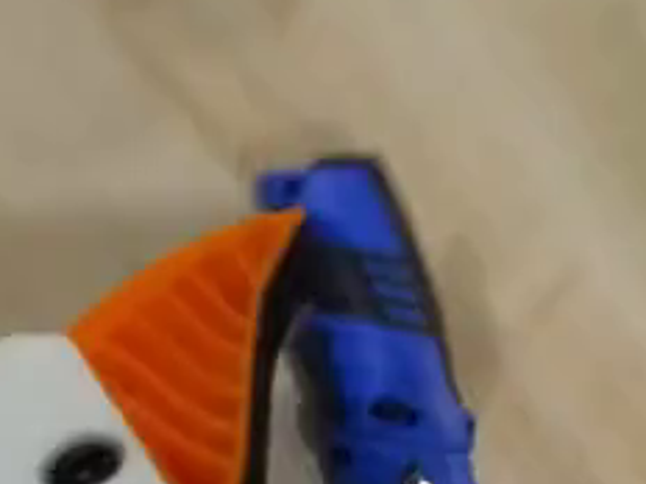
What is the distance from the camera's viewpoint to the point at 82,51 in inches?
13.54

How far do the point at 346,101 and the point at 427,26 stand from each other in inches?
1.78

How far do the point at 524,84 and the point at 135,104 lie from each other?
0.506 ft

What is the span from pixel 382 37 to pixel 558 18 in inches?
3.25

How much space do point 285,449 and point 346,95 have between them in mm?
129

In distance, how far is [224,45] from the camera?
0.36 m

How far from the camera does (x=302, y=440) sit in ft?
1.25

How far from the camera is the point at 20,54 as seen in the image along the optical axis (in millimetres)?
337

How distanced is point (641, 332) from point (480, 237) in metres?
0.10

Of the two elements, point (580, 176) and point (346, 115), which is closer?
point (346, 115)

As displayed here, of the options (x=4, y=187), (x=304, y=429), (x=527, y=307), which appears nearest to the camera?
(x=4, y=187)

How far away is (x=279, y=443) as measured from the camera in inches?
14.87

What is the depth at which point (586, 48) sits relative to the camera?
419 millimetres

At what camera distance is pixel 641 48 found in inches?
16.96

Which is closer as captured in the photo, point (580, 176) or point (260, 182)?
point (260, 182)

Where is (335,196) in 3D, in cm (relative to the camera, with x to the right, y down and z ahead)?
(0.5, -1.5, 34.1)

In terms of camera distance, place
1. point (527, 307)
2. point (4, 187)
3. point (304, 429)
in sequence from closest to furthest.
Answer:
point (4, 187), point (304, 429), point (527, 307)

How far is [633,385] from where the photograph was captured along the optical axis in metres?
0.44

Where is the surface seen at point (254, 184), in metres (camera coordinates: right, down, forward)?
(-0.023, -0.020, 0.368)

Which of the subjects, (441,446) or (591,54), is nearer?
(441,446)

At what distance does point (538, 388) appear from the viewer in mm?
421

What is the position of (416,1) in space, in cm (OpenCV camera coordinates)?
(3.5, -9.2, 38.7)

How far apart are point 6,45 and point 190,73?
5.6 centimetres
